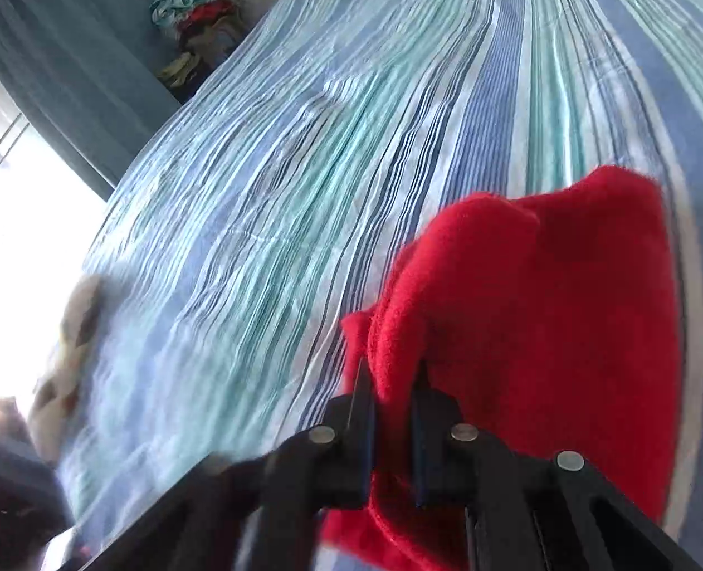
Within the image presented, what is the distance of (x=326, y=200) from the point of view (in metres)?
0.327

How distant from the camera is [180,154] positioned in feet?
2.152

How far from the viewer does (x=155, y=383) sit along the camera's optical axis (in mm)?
327

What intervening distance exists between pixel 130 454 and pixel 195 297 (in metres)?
0.207

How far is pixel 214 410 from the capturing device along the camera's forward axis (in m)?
0.269

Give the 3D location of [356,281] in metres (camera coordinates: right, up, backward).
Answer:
(0.004, 0.003, -0.263)

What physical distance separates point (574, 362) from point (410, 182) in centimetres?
20.8

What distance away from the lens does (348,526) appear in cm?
16.8

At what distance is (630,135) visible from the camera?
19.2cm

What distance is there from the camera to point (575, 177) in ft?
0.668

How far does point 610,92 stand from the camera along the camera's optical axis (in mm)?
223

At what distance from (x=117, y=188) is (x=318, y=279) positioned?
954 mm

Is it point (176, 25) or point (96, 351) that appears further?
point (176, 25)

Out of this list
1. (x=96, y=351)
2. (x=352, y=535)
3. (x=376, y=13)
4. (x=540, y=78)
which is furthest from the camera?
(x=376, y=13)

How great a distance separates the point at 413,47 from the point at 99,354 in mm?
707

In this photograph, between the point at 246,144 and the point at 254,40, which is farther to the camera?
the point at 254,40

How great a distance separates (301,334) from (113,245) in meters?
0.618

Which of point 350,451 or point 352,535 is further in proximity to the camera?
point 352,535

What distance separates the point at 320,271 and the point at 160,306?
25.3 centimetres

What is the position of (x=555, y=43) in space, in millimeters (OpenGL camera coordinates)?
(261, 322, -310)

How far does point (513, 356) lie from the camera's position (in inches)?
5.47

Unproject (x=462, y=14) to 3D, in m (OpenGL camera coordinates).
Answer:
(0.194, 0.512, -0.475)

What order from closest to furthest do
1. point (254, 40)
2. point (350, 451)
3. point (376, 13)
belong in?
point (350, 451) < point (376, 13) < point (254, 40)
